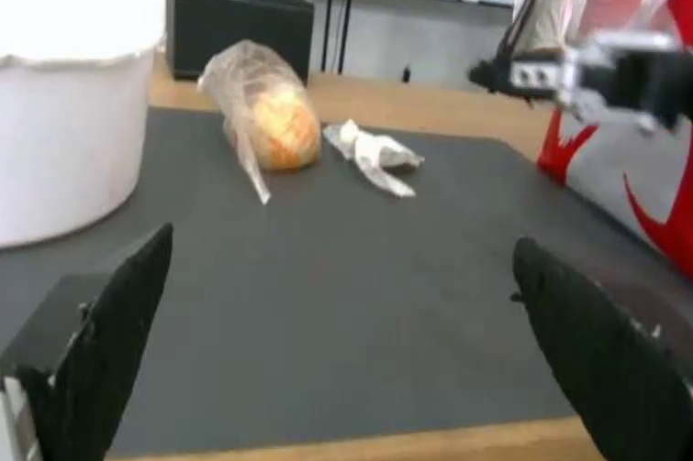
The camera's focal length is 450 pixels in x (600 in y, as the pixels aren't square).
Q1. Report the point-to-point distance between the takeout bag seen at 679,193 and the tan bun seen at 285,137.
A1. About 12.8 inches

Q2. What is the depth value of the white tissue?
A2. About 16.6 inches

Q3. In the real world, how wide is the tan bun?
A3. About 2.4 inches

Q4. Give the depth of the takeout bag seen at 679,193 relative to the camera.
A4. About 14.1 inches

